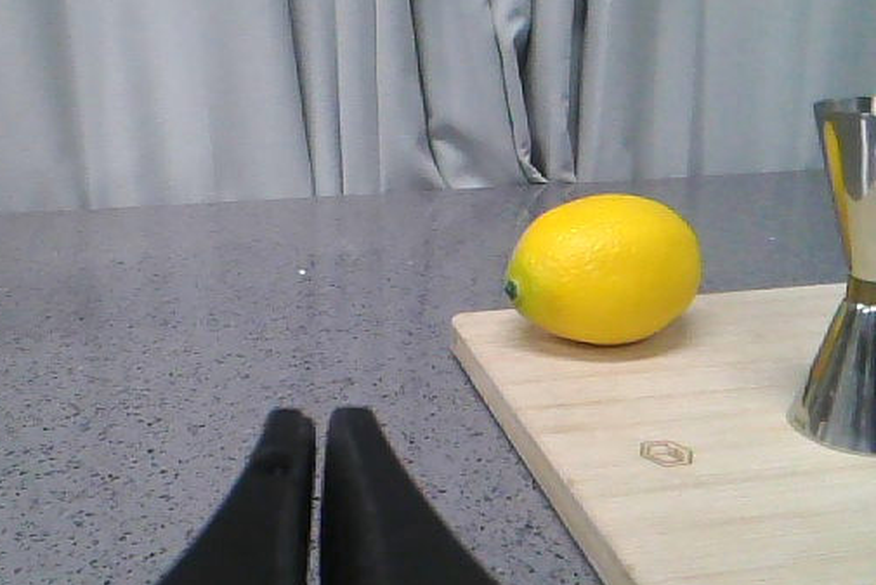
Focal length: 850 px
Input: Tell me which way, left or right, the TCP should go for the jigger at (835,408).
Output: Right
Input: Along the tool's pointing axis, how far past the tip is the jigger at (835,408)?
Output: ~154 mm
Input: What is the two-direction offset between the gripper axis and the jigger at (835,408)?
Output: 178 mm right and 90 mm down
